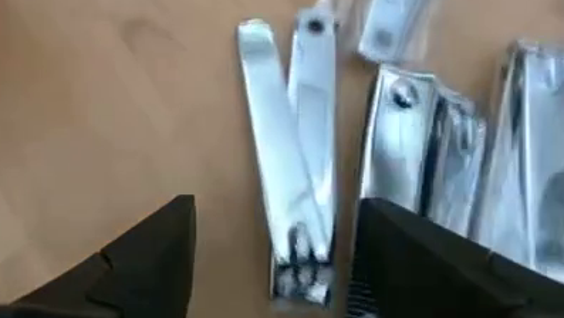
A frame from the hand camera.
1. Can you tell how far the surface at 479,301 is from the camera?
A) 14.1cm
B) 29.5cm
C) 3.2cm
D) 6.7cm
D
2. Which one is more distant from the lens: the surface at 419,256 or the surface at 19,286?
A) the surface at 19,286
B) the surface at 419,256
A
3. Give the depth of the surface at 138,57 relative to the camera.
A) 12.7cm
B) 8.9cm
A
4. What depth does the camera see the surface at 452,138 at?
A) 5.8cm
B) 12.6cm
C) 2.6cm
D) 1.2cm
B
